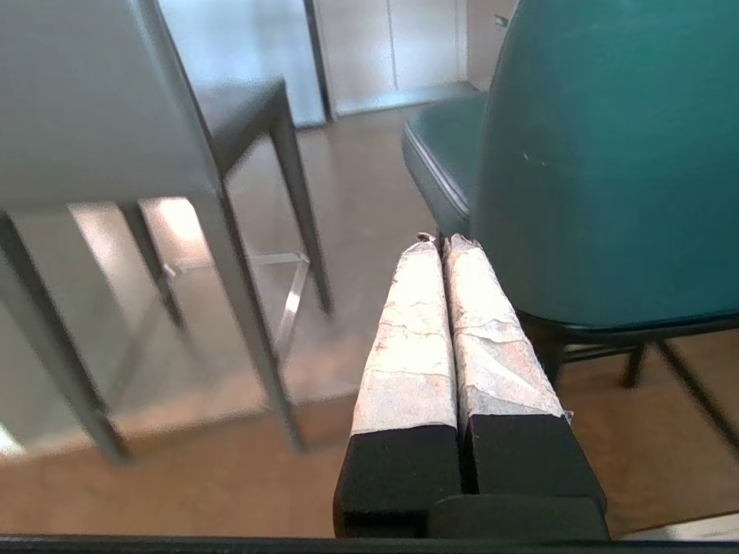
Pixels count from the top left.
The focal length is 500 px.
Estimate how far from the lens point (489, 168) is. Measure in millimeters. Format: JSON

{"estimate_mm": 308}

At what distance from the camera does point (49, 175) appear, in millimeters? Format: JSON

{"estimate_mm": 638}

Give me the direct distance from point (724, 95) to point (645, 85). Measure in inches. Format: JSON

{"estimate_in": 1.4}

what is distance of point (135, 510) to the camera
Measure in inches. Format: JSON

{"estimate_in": 35.0}

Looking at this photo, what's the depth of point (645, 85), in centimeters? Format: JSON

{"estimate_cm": 21.8}

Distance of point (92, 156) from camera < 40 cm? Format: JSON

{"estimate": false}

